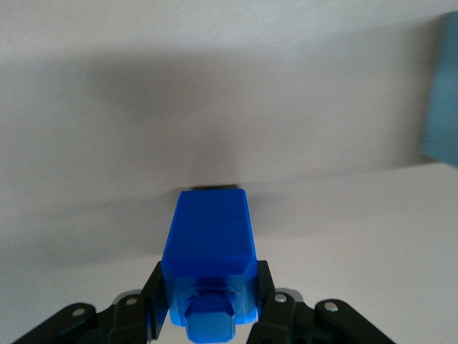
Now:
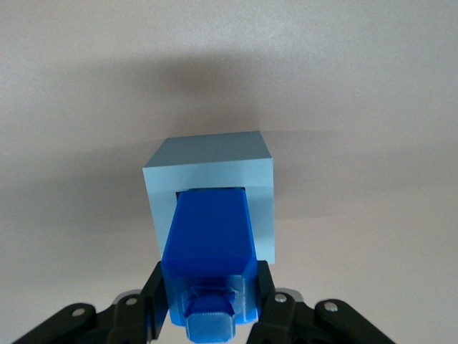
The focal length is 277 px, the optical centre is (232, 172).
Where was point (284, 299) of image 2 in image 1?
on the gripper
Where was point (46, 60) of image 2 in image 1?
out of view
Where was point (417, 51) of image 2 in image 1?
out of view
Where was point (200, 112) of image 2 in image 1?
out of view
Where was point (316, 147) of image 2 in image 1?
out of view
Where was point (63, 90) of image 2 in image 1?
out of view
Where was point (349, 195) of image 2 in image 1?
out of view
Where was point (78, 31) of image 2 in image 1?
out of view
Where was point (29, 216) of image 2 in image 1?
[201, 161]
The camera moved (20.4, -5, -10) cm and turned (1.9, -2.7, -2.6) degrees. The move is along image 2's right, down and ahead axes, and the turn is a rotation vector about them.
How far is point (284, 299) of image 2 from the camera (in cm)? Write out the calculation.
In image 1: it moves with the camera, so can't triangulate
Depth ≈ 10.3 cm
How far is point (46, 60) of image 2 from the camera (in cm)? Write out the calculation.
In image 1: out of view, so can't triangulate
Depth ≈ 23.5 cm
